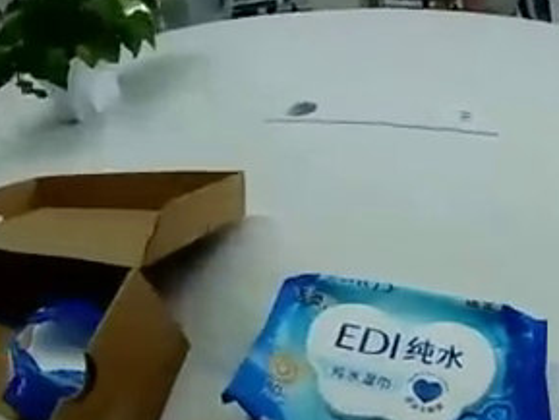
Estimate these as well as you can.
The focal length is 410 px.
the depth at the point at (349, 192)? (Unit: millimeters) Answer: about 386 mm
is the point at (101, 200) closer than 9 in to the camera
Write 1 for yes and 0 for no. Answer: 0
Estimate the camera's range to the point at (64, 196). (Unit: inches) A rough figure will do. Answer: about 18 in
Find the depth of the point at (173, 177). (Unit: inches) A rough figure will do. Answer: about 15 in
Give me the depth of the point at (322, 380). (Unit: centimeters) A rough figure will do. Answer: about 21 cm
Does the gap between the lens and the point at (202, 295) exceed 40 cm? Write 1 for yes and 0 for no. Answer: 0
